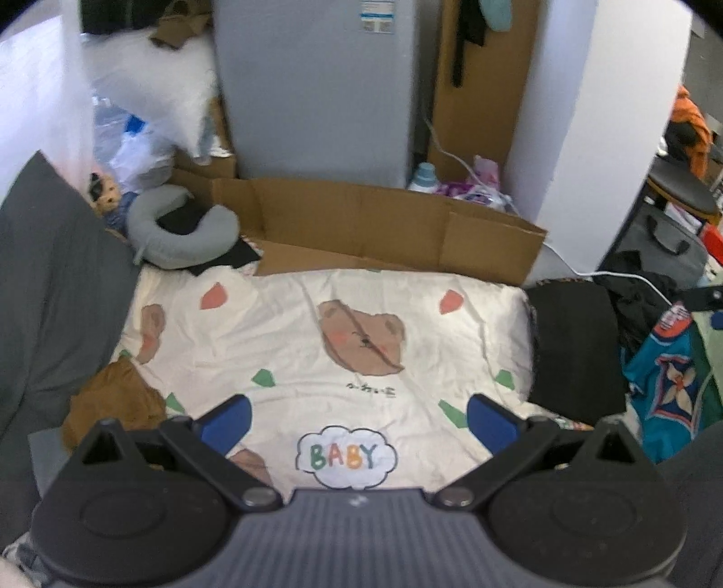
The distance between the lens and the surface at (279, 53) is 54.7 cm.
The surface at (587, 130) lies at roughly 47.2 cm from the camera.
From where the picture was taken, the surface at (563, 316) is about 65.1 cm away.
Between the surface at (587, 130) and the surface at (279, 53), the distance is 66.5 cm.
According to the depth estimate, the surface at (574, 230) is 66.4 cm from the camera.
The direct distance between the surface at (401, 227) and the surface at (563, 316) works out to 44.1 cm.
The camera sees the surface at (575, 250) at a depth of 70.7 cm.
